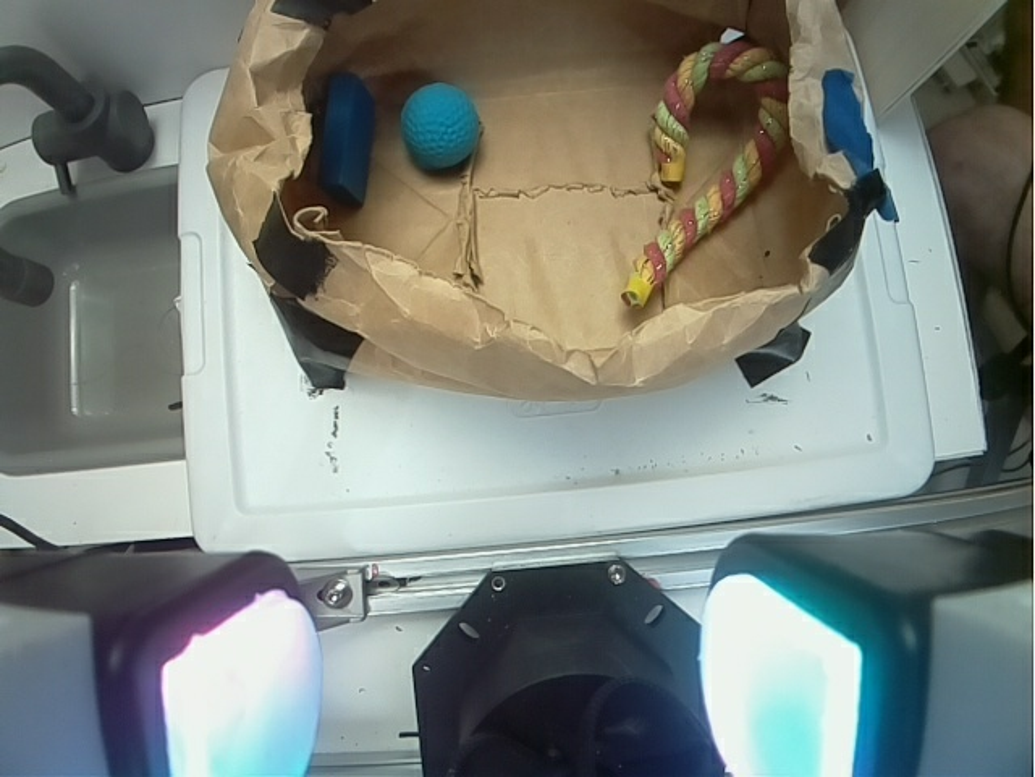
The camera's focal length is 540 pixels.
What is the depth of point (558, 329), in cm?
28.3
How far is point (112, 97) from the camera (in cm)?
29.4
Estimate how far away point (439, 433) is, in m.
0.284
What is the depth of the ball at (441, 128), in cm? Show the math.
True span ≈ 4.2 cm
Opposite edges: (441, 83), (441, 170)
Span in pixels = 170 − 83 = 87 px
Distance = focal length × true span / span in pixels = 540 × 4.2 / 87 = 26.1 cm
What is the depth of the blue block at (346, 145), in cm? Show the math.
True span ≈ 7.0 cm
Opposite edges: (343, 203), (352, 73)
Span in pixels = √((352 − 343)² + (203 − 73)²) = 130 px
Distance = focal length × true span / span in pixels = 540 × 7.0 / 130 = 29.1 cm
